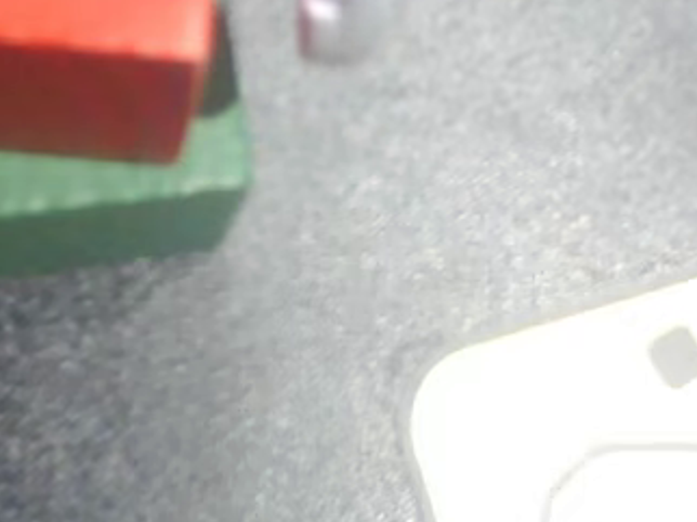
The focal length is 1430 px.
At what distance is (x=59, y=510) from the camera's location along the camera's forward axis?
13.0cm

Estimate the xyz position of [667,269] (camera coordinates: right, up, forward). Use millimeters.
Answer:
(32, -1, 143)

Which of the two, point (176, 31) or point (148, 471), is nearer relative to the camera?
point (176, 31)

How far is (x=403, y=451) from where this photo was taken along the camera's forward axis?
0.136m

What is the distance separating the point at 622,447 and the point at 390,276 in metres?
0.028

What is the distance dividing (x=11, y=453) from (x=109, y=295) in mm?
17

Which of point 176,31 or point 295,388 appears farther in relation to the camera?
point 295,388

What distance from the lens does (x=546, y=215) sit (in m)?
0.142

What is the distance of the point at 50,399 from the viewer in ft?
0.434

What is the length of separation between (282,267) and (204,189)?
0.086ft

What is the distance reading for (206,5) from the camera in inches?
3.24

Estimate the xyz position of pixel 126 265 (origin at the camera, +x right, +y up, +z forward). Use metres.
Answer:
(-0.021, 0.000, 0.136)

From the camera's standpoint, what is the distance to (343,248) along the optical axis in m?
0.139

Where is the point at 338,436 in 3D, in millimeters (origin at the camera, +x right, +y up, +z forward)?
(-1, -17, 135)

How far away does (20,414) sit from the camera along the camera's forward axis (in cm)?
13.2

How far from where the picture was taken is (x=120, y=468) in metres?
0.132

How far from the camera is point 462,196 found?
0.142 meters

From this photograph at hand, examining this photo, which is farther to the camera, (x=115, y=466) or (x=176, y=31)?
(x=115, y=466)
